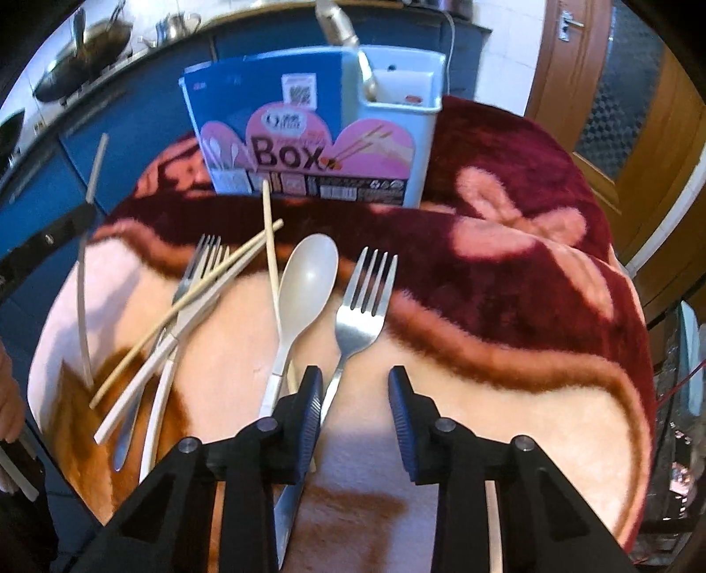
[request] Camera-to-beige spoon located at (305, 287) range?
[reply] about 14.1cm
[request] Say the depth of the steel fork located at (364, 300).
[reply] about 14.3cm
[request] Work out how far the box located at (397, 132) is from the camera's viewpoint.
[reply] about 13.7cm
[request] The surface at (324, 530) vs the surface at (156, 367): is the first one nearer the camera?
[reply] yep
[request] For this image, determine the depth of the surface at (423, 436).
[reply] about 7.6cm
[request] How far off is the surface at (540, 379) from whoever took this picture?
[reply] about 11.6cm
